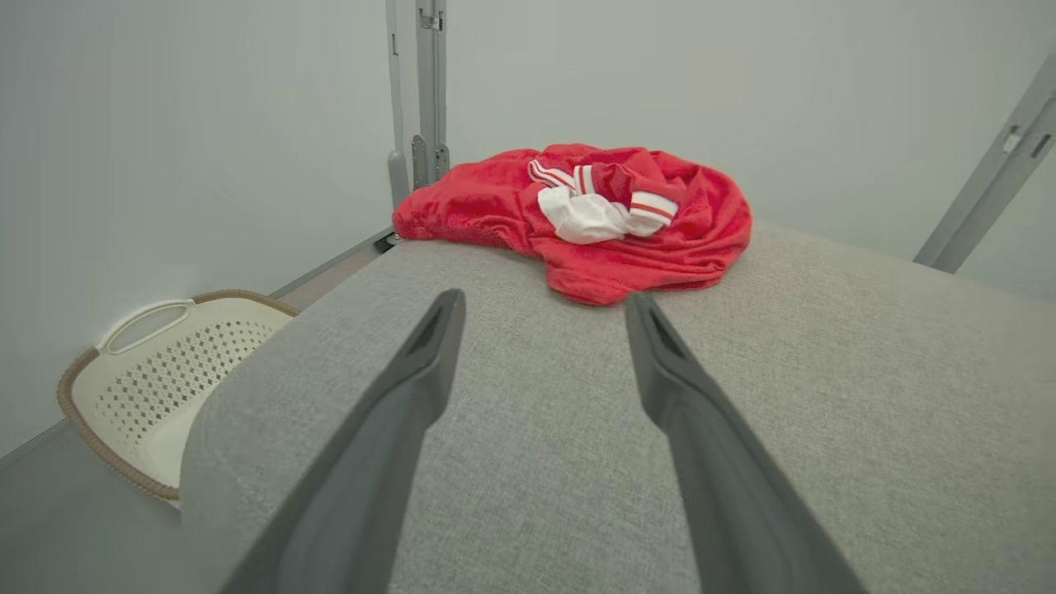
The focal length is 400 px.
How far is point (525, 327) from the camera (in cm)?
27.6
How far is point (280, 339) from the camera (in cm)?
27.3
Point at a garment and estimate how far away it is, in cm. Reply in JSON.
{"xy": [701, 223], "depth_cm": 32.1}
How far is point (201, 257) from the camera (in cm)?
56.6
